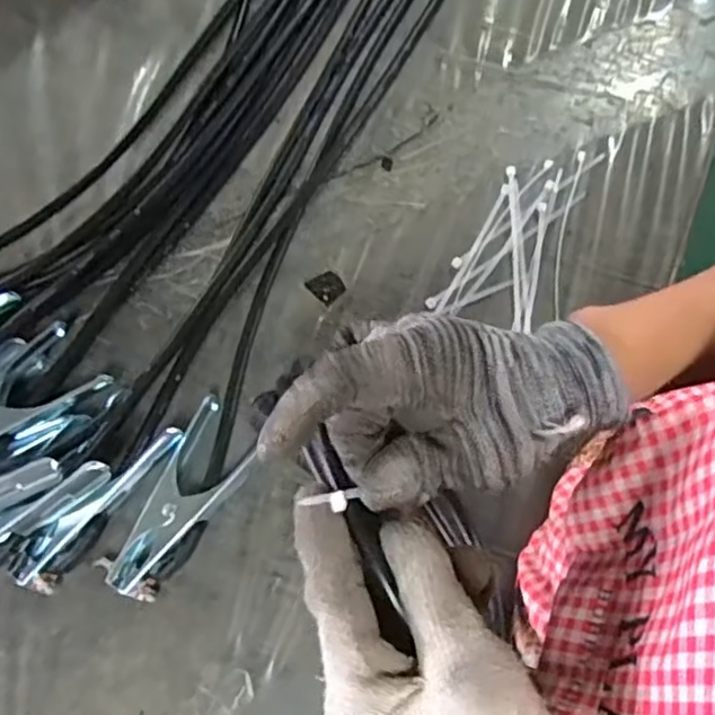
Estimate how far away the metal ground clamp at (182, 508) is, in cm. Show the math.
Edges: (217, 399), (107, 585)
Real size ≈ 14.3 cm
Apparent size = sqrt((217 - 107)^2 + (585 - 399)^2) = 216 px
Focal length ≈ 730 px
Depth = focal length * real size / apparent size = 730 * 14.3 / 216 = 48.3 cm
